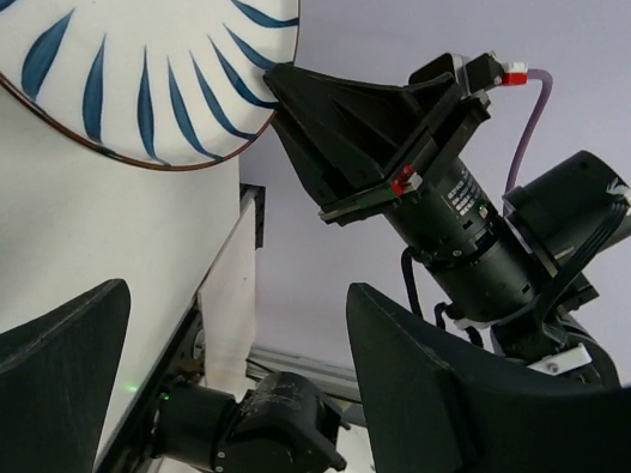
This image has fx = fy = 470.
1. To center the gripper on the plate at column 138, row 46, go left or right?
Left, judging by the image.
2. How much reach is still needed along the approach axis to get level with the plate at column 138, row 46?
About 10.0 cm along the axis.
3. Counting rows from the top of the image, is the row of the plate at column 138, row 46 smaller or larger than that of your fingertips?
The row number is smaller for the plate at column 138, row 46.
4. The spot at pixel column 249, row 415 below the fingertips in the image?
Yes.
